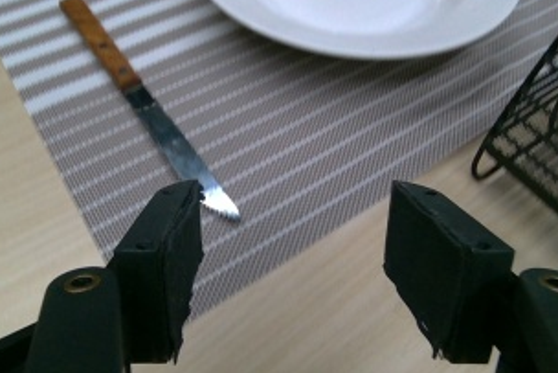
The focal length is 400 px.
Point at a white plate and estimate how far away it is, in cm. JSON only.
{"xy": [377, 15], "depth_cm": 26.4}
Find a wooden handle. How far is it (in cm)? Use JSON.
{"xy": [74, 8], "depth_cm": 26.3}
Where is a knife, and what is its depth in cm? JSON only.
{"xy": [188, 164], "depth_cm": 20.5}
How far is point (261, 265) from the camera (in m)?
0.18
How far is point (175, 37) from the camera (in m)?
0.26
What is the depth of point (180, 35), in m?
0.26
